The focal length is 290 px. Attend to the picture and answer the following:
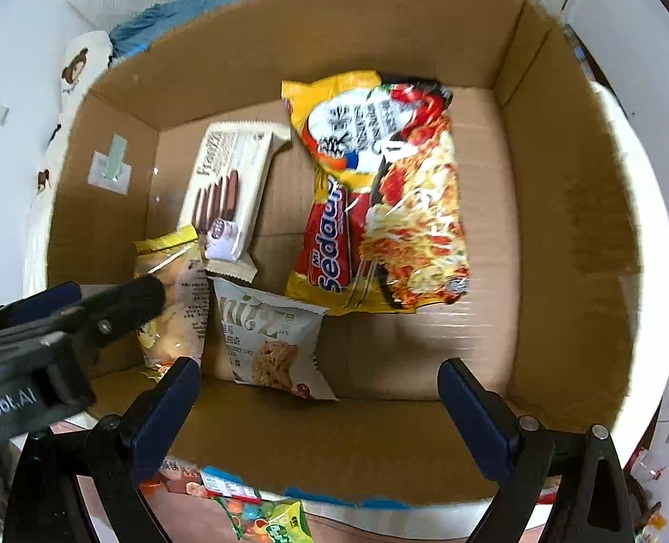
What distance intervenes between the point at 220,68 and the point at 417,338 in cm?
22.7

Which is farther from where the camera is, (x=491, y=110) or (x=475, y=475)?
(x=491, y=110)

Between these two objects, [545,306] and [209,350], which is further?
[209,350]

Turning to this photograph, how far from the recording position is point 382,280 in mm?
151

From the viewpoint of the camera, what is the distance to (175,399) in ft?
0.261

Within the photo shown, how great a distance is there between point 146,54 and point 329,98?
0.133 metres

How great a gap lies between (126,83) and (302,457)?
0.271 m

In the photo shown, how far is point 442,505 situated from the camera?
77mm

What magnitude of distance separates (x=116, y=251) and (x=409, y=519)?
0.328m

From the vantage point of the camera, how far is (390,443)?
125 mm

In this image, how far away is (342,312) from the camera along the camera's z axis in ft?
0.513

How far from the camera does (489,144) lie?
0.170 metres

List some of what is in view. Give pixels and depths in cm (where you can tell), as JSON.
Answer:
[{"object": "white oat cookie bag", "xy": [273, 344], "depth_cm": 14.6}, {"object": "yellow-red noodle packet", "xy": [384, 196], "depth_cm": 14.2}, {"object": "yellow bun packet", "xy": [173, 306], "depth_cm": 16.4}, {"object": "cream chocolate biscuit pack", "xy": [227, 196], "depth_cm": 16.8}, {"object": "brown cardboard box", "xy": [573, 239]}]

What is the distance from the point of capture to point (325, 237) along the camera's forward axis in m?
0.150

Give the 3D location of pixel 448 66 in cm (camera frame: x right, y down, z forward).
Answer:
(8.0, -13.9, 15.3)

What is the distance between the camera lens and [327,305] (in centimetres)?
15.6

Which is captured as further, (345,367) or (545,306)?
(345,367)

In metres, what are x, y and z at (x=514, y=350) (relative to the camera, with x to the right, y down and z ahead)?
(0.120, 0.052, 0.164)
